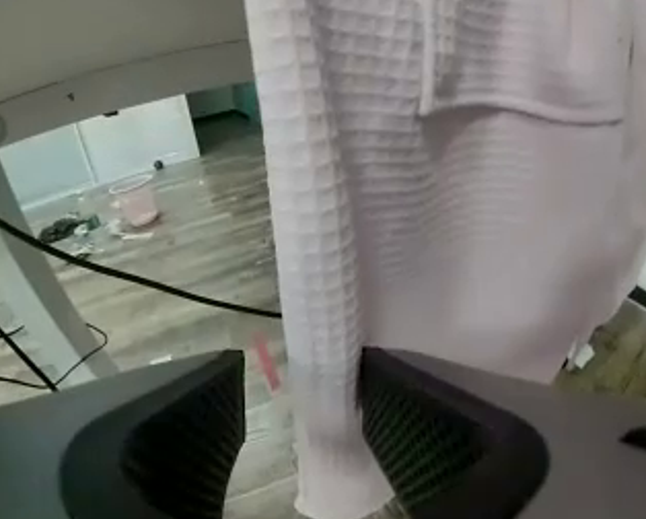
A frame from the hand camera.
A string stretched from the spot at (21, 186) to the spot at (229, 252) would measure 2.53 meters.
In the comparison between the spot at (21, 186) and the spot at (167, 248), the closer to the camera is the spot at (167, 248).
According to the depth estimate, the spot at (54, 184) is 2.43 meters from the camera.
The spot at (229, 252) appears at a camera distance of 1.90 meters.
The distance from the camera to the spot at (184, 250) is 1.95 meters.
